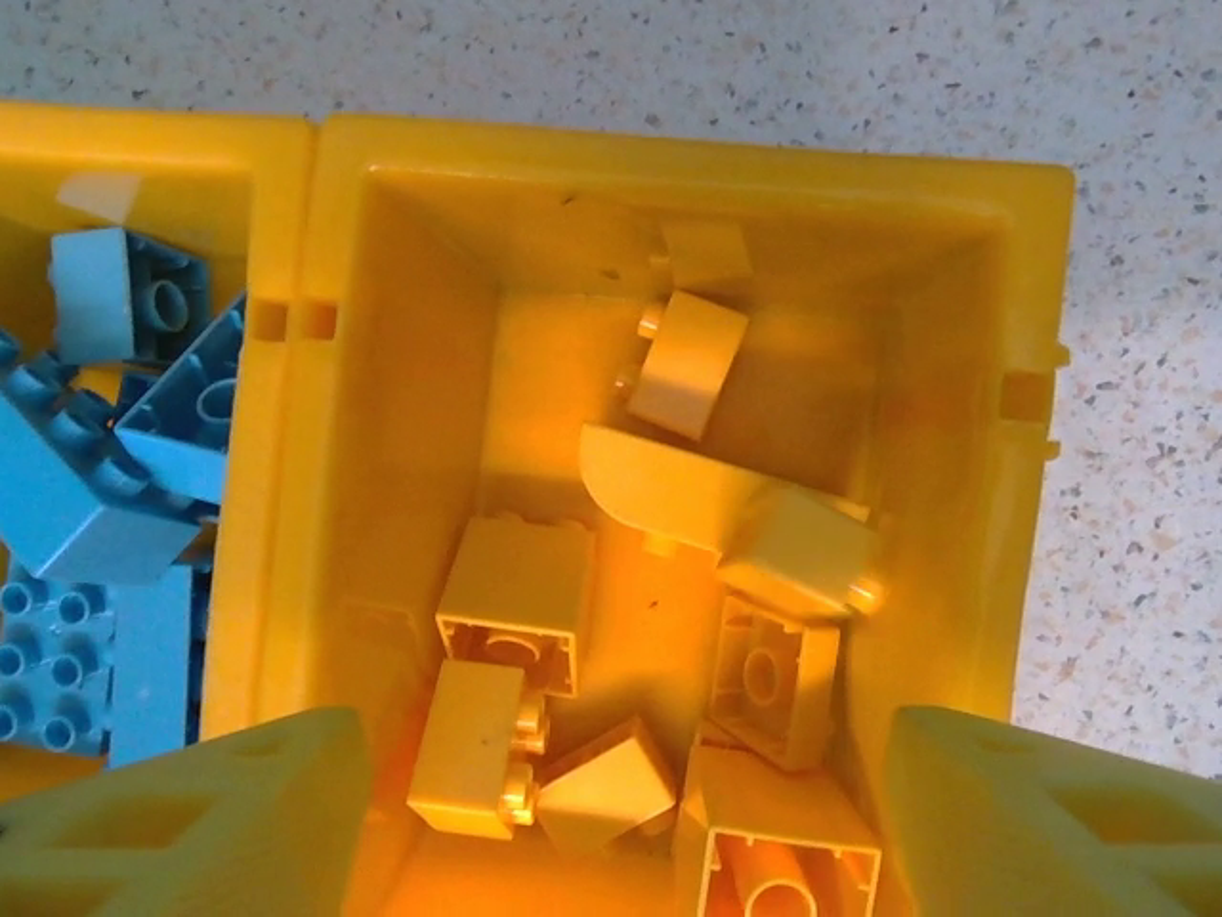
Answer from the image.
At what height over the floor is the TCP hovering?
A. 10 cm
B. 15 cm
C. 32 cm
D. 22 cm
A. 10 cm
